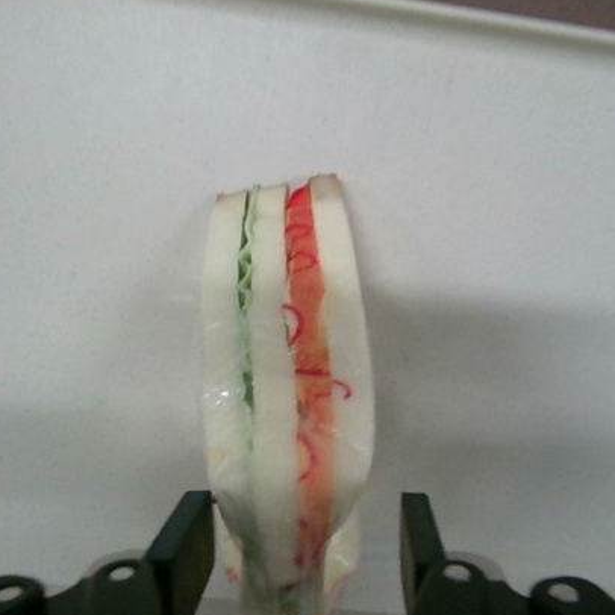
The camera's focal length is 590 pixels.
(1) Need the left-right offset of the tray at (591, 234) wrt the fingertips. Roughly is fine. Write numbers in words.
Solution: Right: eleven centimetres.
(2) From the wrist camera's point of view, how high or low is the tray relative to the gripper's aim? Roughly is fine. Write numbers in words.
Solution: Up: eight centimetres.
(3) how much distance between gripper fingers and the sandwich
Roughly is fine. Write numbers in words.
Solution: Four centimetres.
